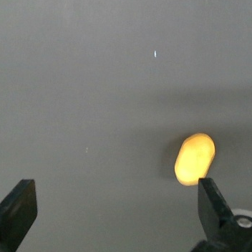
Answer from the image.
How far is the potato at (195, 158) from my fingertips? 31.8 centimetres
